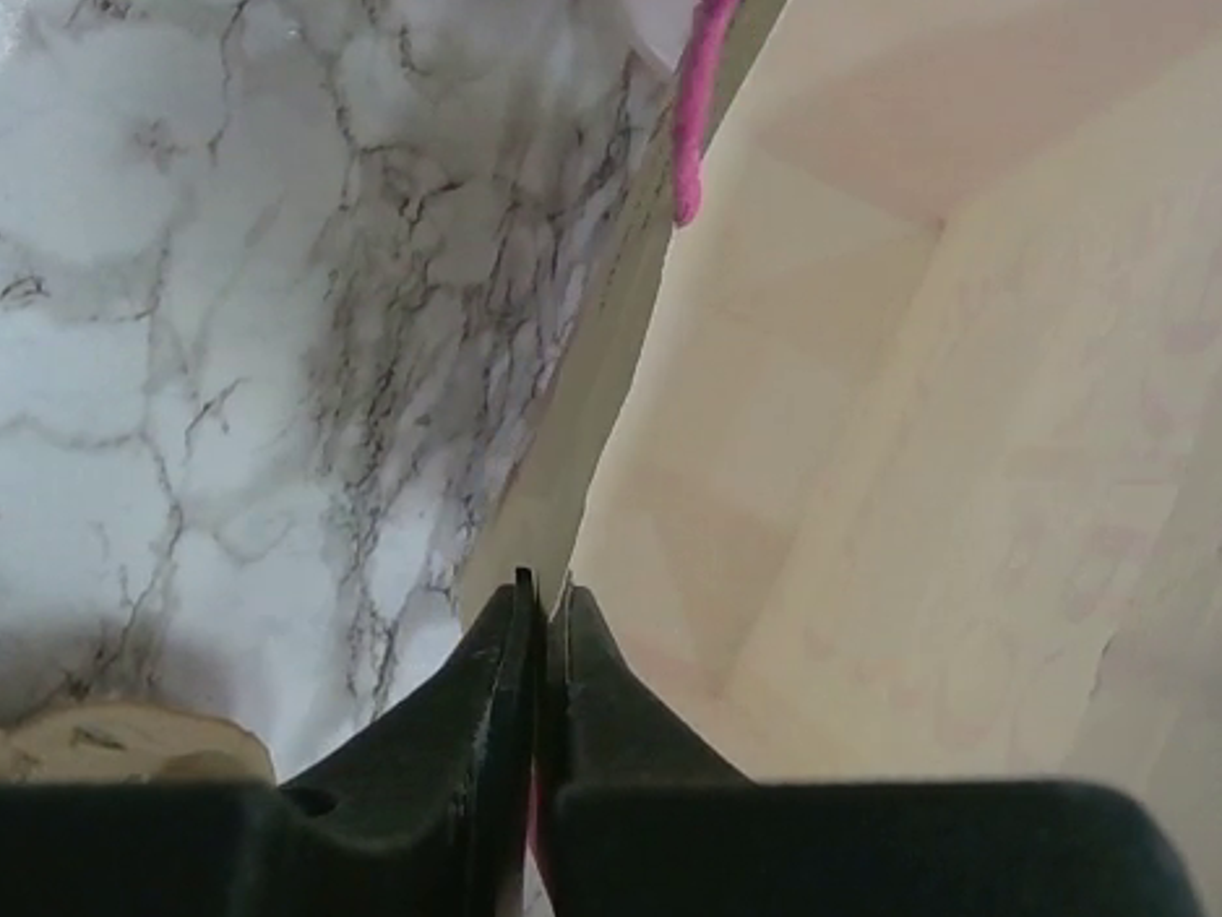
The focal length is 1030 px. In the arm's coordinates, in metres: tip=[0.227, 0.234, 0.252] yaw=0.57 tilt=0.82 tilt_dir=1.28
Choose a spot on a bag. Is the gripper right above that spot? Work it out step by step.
Bag: pixel (999, 368)
Spot straight below the gripper: (88, 329)
Error right in the image ≈ 0.190 m
Error up in the image ≈ -0.007 m
Image right, in the arm's axes = (cos(yaw), sin(yaw)) = (cos(0.57), sin(0.57)) = (0.842, 0.540)
Image up, in the arm's axes = (-sin(yaw), cos(yaw)) = (-0.540, 0.842)
Move = error right × image right + error up × image up = 0.190 × (0.842, 0.540) + (-0.007) × (-0.540, 0.842) = (0.164, 0.097) m
Target = tip + move = (0.227, 0.234) + (0.164, 0.097) = (0.391, 0.331) m
Distance to move = √(0.164² + 0.097²) = 0.191 m
Lined up (within 0.02 m)? 0.191 ≥ 0.02, so no
